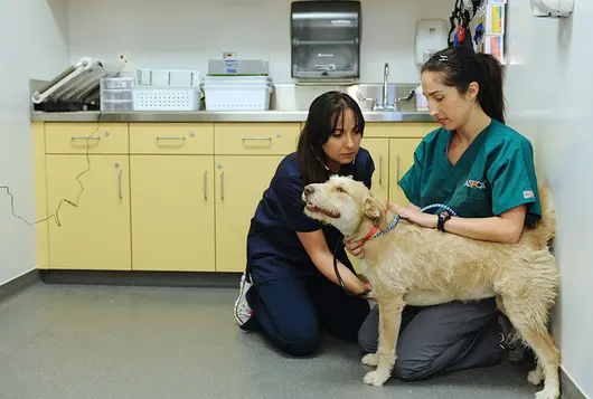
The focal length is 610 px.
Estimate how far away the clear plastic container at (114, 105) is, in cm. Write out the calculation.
Opposite edges: (100, 105), (132, 105)
Actual size ≈ 17.5 cm
Apparent size = 132 - 100 = 32 px
Depth = focal length * actual size / apparent size = 610 * 17.5 / 32 = 333.6 cm
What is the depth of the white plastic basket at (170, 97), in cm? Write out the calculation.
Opposite edges: (132, 98), (200, 99)
Actual size ≈ 35.0 cm
Apparent size = sqrt((200 - 132)^2 + (99 - 98)^2) = 68 px
Depth = focal length * actual size / apparent size = 610 * 35.0 / 68 = 314.0 cm
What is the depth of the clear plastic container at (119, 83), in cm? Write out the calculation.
Opposite edges: (100, 83), (134, 83)
Actual size ≈ 18.0 cm
Apparent size = 134 - 100 = 34 px
Depth = focal length * actual size / apparent size = 610 * 18.0 / 34 = 322.9 cm
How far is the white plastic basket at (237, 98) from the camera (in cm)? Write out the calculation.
Opposite edges: (204, 98), (270, 98)
Actual size ≈ 34.3 cm
Apparent size = 270 - 204 = 66 px
Depth = focal length * actual size / apparent size = 610 * 34.3 / 66 = 317.0 cm
